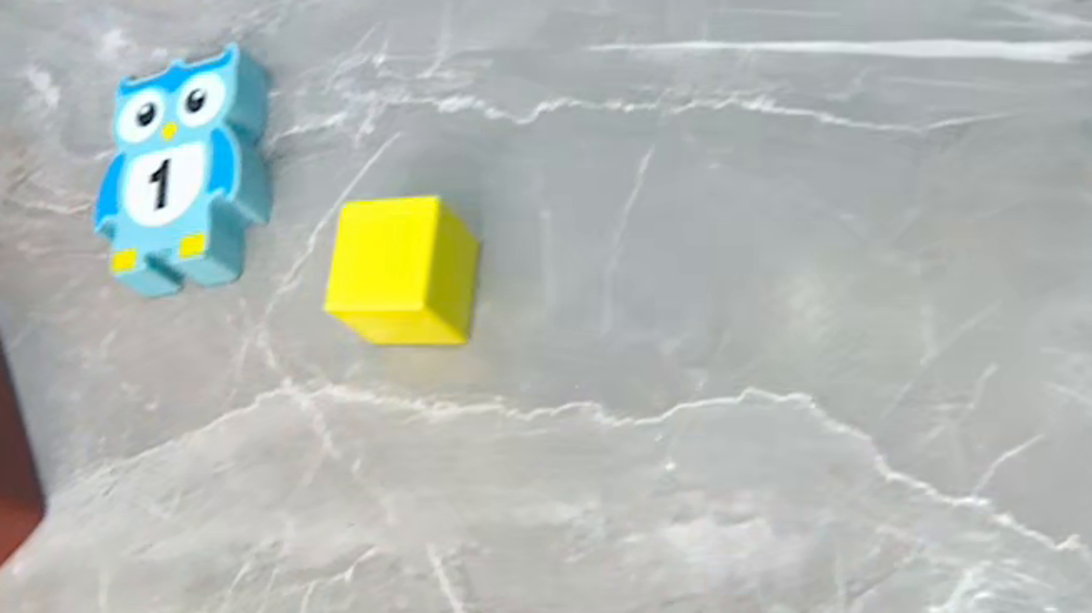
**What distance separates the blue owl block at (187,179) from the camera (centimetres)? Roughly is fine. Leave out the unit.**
34

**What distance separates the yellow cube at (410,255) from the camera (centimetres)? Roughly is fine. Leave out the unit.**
29

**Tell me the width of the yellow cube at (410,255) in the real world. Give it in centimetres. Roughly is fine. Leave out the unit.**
4

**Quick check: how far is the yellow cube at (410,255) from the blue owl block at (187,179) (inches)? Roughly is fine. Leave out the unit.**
4

